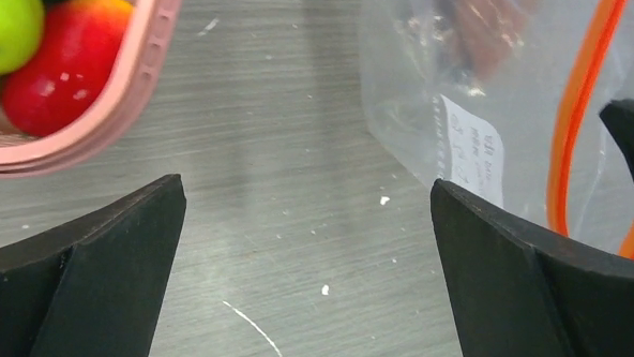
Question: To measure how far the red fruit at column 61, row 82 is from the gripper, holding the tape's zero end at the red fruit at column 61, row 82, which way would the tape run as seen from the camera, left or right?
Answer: right

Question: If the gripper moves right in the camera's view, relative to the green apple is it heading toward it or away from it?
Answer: away from it

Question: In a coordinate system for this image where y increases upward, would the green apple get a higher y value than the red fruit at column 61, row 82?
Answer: yes

